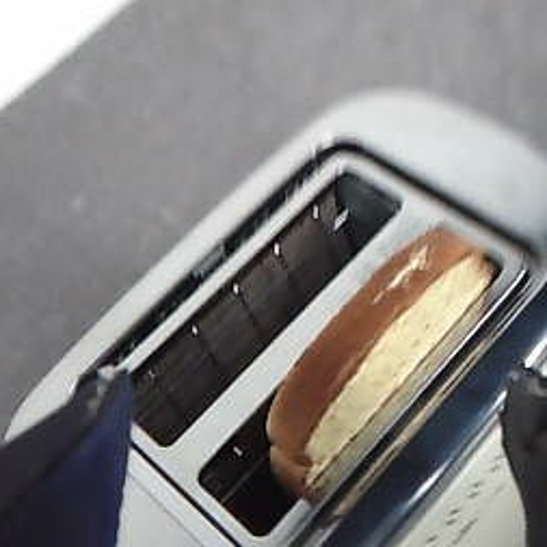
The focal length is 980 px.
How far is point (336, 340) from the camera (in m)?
0.334
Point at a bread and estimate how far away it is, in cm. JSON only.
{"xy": [375, 347], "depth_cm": 33.8}
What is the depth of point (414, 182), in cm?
42.5
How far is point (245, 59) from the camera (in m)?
0.753
